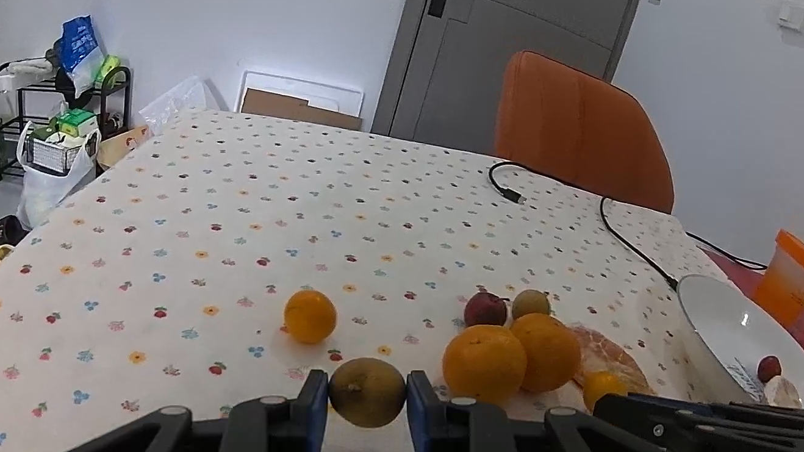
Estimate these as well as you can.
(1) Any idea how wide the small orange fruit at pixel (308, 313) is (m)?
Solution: 0.025 metres
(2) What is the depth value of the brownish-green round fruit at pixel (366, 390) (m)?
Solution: 0.139 metres
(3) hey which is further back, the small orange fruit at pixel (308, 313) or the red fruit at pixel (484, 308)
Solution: the red fruit
